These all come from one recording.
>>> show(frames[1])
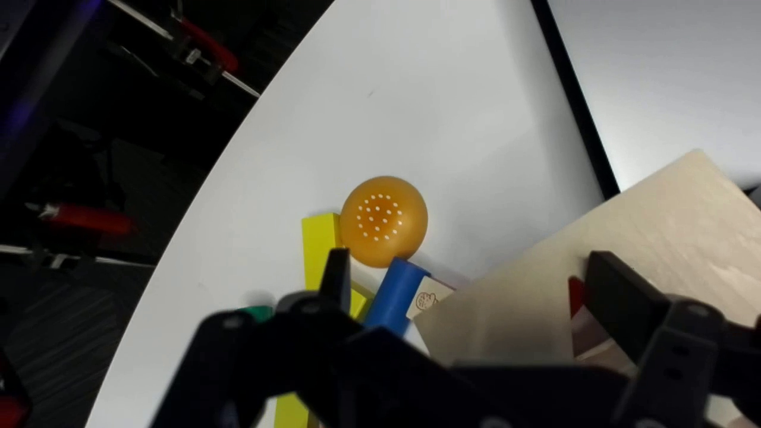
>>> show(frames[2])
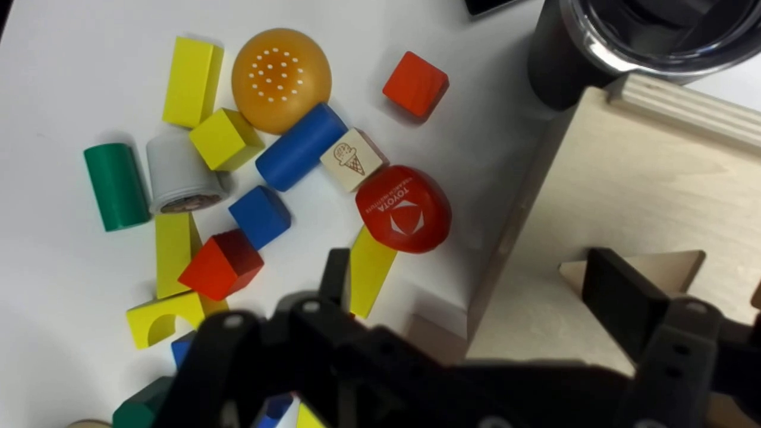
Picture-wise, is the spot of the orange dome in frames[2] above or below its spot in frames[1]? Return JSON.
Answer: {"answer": "above"}
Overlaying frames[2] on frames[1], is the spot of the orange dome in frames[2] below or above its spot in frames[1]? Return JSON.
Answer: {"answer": "above"}
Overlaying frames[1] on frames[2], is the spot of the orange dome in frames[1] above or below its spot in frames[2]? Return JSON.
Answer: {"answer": "below"}
